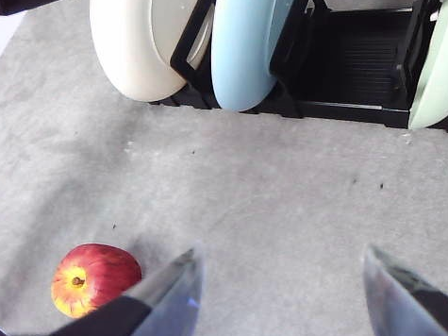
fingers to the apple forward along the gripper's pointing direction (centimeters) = 21
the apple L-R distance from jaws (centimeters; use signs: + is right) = -17
